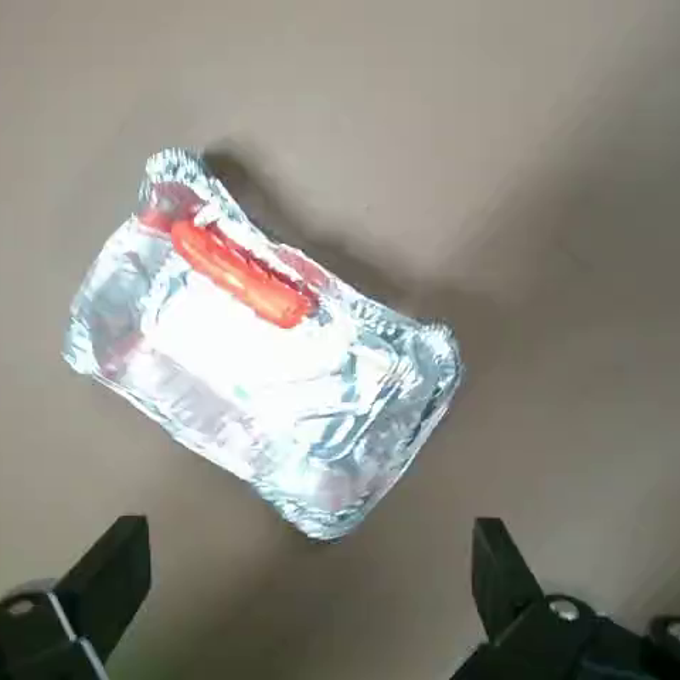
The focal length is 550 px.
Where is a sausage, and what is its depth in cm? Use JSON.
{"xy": [242, 272], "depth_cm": 33.7}
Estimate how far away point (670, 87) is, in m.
0.304
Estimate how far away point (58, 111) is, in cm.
35.9
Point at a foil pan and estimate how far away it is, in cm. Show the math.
Pixel: (377, 412)
Endpoints: (105, 243), (414, 457)
Span in the image = √((414 − 105)² + (457 − 243)²) = 376 px
True span ≈ 23.4 cm
Depth = focal length × true span / span in the image = 550 × 23.4 / 376 = 34.2 cm
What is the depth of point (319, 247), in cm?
35.5
